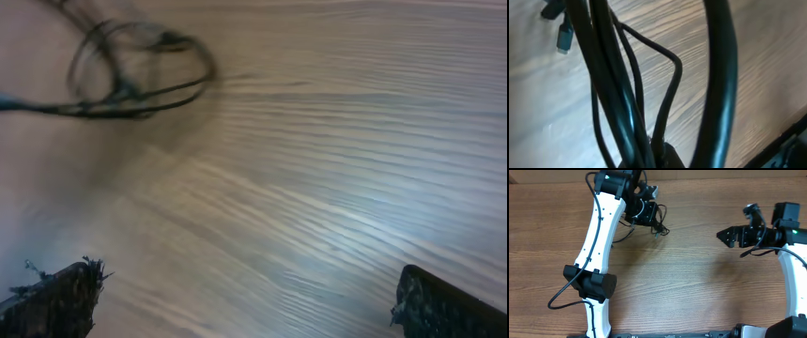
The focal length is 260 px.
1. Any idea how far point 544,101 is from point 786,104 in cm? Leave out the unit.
45.6
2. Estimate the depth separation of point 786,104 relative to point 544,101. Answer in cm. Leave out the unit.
21.7
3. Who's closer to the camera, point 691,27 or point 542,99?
point 542,99
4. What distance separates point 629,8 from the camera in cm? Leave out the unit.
32.4
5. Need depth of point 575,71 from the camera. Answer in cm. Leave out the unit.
31.5
